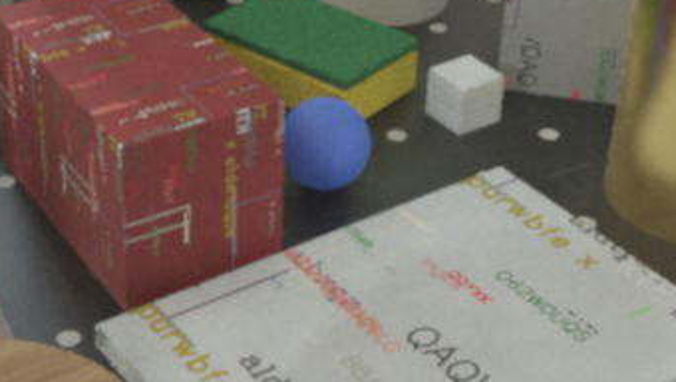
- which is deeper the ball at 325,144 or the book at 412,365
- the ball
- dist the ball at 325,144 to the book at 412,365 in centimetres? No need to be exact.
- 12 cm
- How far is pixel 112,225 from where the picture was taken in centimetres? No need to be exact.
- 54 cm
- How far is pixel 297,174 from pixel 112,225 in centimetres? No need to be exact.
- 10 cm
